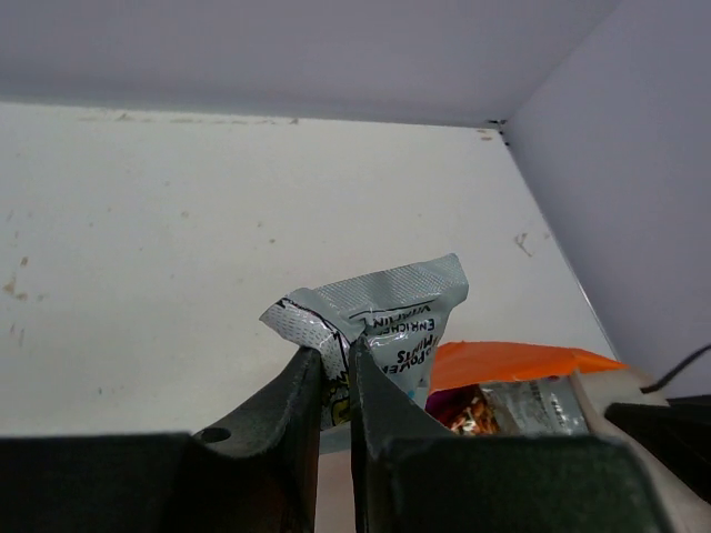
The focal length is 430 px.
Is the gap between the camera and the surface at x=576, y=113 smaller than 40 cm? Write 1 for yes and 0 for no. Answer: 0
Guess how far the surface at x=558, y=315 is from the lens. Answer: Approximately 71.6 cm
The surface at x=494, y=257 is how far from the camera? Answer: Approximately 71.4 cm
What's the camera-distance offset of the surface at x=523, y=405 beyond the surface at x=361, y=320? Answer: Approximately 19.2 cm
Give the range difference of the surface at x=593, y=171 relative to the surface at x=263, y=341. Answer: Approximately 30.4 cm
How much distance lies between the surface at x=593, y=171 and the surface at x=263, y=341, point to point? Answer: Approximately 67.2 cm
